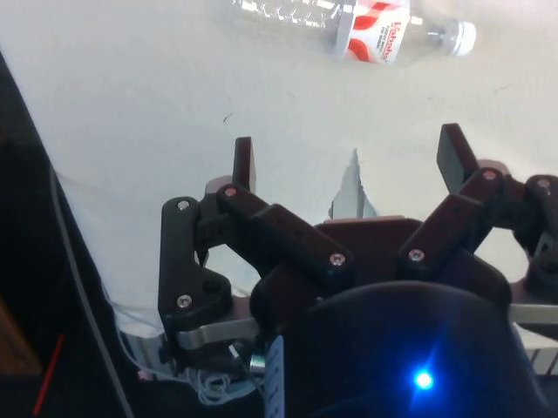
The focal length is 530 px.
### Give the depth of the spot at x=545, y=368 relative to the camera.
37.3 inches.

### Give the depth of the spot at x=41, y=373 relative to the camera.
44.5 inches.

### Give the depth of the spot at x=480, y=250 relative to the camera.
29.4 inches.

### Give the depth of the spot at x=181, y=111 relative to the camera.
23.7 inches.

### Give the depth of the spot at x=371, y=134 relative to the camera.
24.3 inches.

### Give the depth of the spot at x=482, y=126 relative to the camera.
24.0 inches.

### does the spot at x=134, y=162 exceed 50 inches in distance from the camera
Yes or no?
No.

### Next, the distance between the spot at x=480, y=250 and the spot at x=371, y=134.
10.2 inches.

